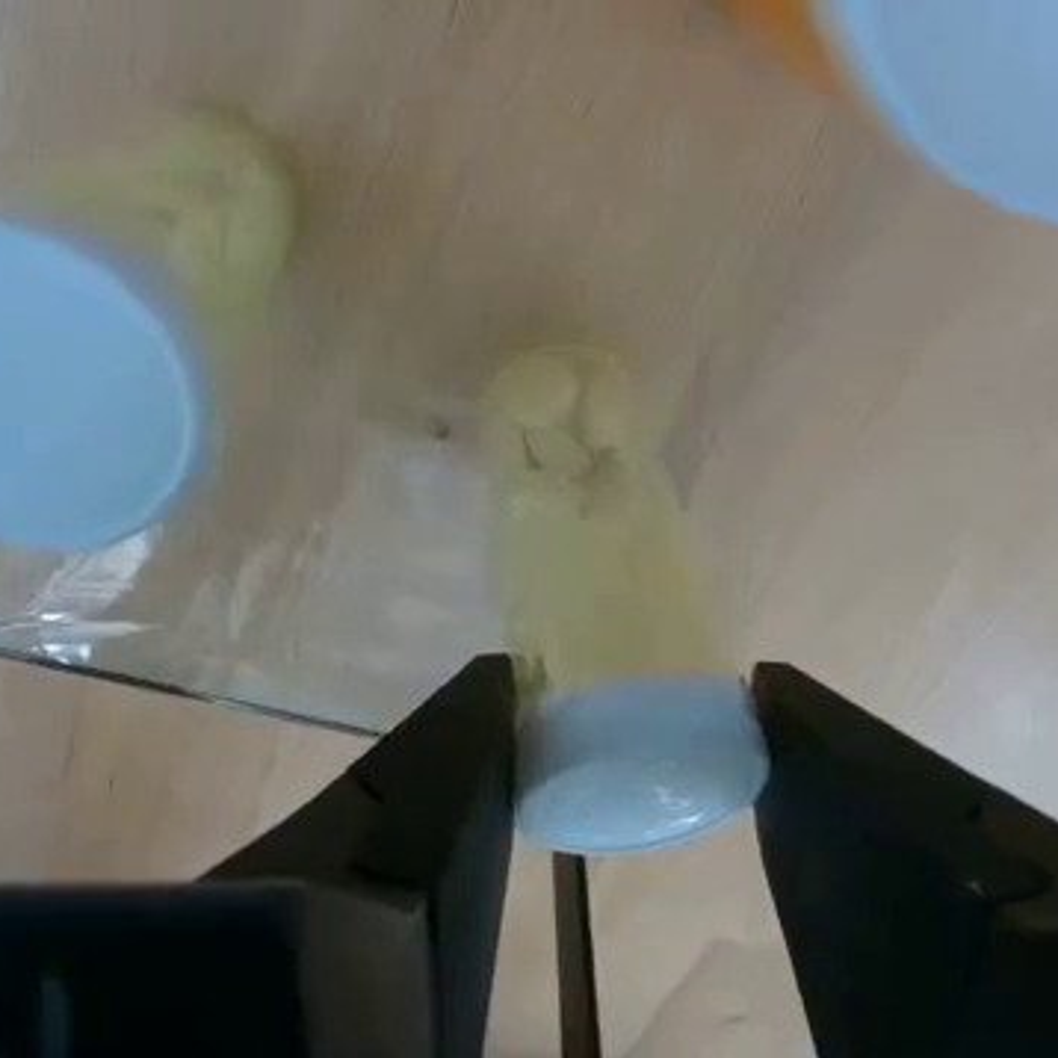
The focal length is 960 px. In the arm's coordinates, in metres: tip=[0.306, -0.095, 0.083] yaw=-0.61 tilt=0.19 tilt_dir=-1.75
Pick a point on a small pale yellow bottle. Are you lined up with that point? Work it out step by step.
Small pale yellow bottle: at (607, 639)
Where the gripper would land: (644, 709)
Offset right in the picture ≈ -0.006 m
Offset up in the picture ≈ 0.013 m
Picture right, in the arm's axes = (cos(yaw), sin(yaw)) = (cos(-0.61), sin(-0.61)) = (0.820, -0.573)
Picture up, in the arm's axes = (-sin(yaw), cos(yaw)) = (0.573, 0.820)
Move = offset right × picture right + offset up × picture up = -0.006 × (0.820, -0.573) + 0.013 × (0.573, 0.820) = (0.003, 0.014) m
New position = tip + move = (0.306, -0.095) + (0.003, 0.014) = (0.309, -0.081) m
Distance to move = √(0.003² + 0.014²) = 0.014 m
Lined up (within 0.02 m)? 0.014 < 0.02, so yes
